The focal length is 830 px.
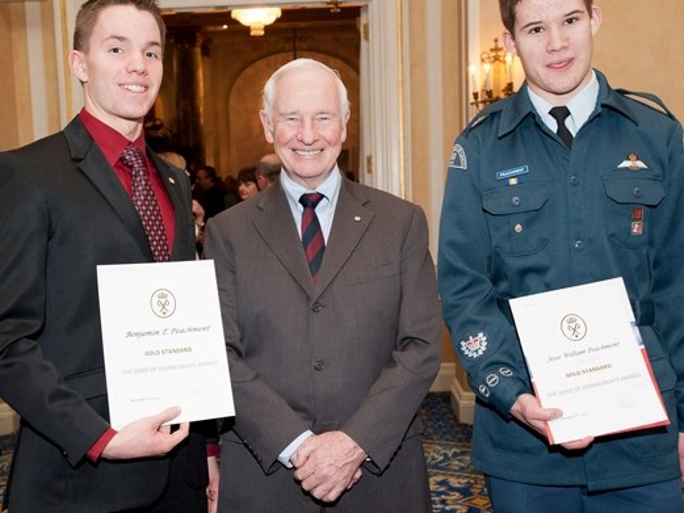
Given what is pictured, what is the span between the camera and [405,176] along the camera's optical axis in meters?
5.94

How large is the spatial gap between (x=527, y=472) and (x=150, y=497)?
2.54 ft

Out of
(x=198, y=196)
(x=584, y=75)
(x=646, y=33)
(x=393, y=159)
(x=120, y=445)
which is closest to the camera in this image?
(x=120, y=445)

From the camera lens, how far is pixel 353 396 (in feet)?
5.66

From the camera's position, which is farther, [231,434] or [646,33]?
[646,33]

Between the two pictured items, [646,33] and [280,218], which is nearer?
[280,218]

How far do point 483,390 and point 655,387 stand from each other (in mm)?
325

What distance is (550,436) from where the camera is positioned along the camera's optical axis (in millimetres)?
1592

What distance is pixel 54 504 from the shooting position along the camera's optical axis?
5.13 feet

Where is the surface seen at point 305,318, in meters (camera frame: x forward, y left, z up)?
(1.73, 0.08, -0.13)

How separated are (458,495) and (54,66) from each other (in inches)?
154

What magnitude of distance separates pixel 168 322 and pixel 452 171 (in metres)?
0.73

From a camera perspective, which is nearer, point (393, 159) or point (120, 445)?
point (120, 445)

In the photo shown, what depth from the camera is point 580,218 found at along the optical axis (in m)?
1.74

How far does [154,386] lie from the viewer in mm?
1517

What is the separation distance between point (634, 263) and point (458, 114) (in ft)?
13.3

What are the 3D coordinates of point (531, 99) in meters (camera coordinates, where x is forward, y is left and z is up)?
(1.81, -0.40, 0.33)

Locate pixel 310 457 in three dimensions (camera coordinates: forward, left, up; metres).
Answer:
(1.63, 0.06, -0.40)

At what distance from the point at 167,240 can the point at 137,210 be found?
0.32ft

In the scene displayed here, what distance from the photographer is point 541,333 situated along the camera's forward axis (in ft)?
5.28

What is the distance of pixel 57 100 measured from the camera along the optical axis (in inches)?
225

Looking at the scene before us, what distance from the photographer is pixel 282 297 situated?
5.72ft

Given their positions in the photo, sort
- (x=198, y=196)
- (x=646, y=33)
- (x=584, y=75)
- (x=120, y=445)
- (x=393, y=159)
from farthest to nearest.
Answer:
(x=198, y=196)
(x=393, y=159)
(x=646, y=33)
(x=584, y=75)
(x=120, y=445)
